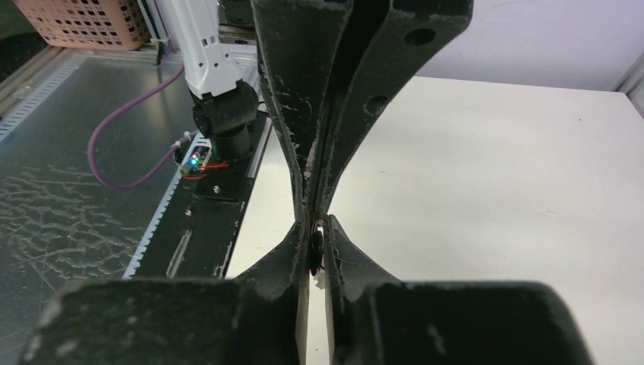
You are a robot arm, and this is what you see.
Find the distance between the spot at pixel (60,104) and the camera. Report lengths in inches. 25.1 in
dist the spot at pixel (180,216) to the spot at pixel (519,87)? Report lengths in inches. 27.7 in
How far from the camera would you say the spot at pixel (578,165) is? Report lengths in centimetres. 55.3 cm
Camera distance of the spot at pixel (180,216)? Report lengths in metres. 0.480 m
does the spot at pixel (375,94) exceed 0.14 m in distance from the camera no
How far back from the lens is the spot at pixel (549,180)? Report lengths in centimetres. 53.2 cm
